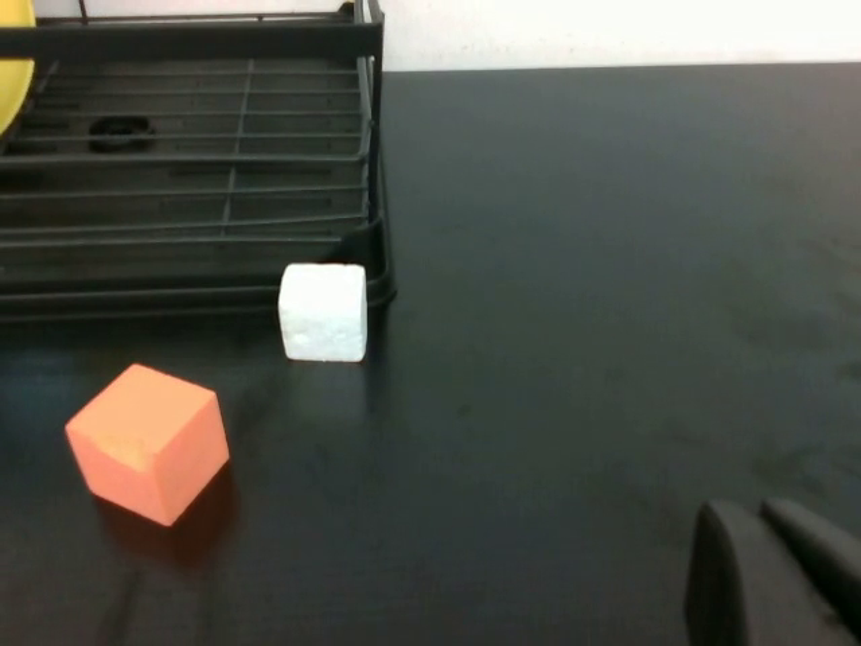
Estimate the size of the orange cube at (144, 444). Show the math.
Real size: about 5.3 cm
Endpoints: (101, 496), (195, 385)
Size in the image = sqrt((195 - 101)^2 + (496 - 385)^2) = 145 px
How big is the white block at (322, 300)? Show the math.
Real size: about 4.4 cm
Endpoints: (322, 264), (322, 361)
Size in the image = 361 - 264 = 97 px
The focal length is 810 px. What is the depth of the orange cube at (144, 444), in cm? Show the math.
Distance from the camera = focal length * real size / size in the image = 810 * 5.3 / 145 = 29.6 cm
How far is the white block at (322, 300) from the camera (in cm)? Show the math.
Distance from the camera = focal length * real size / size in the image = 810 * 4.4 / 97 = 36.7 cm
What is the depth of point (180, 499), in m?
0.30
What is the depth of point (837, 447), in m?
0.35
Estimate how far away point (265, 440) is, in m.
0.33
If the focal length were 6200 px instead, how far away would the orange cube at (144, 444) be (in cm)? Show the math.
Distance from the camera = focal length * real size / size in the image = 6200 * 5.3 / 145 = 226.6 cm
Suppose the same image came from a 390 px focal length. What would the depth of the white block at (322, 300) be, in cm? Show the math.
Distance from the camera = focal length * real size / size in the image = 390 * 4.4 / 97 = 17.7 cm
